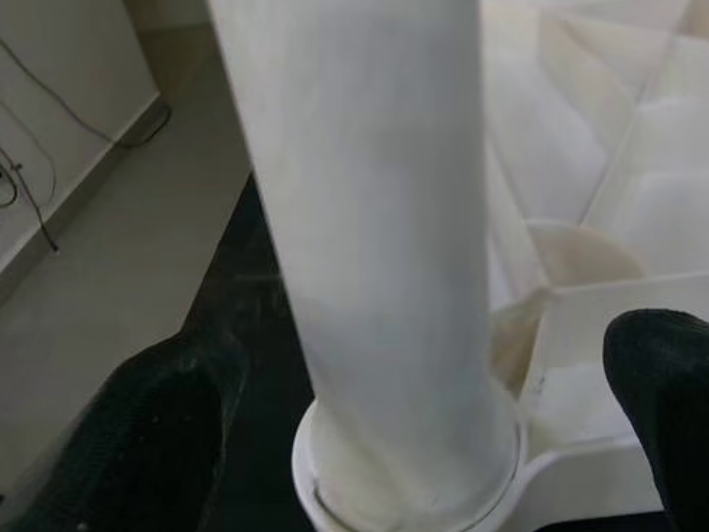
From the viewpoint of this photo, the spot at pixel (478, 367) is 11 cm away.
As for the spot at pixel (361, 282) and the spot at pixel (516, 463), the farther away is the spot at pixel (516, 463).
The camera's distance to the spot at pixel (342, 64) comes out to 8 cm.
Between the spot at pixel (433, 391) and the spot at pixel (188, 487), the one that lies farther from the camera is the spot at pixel (433, 391).
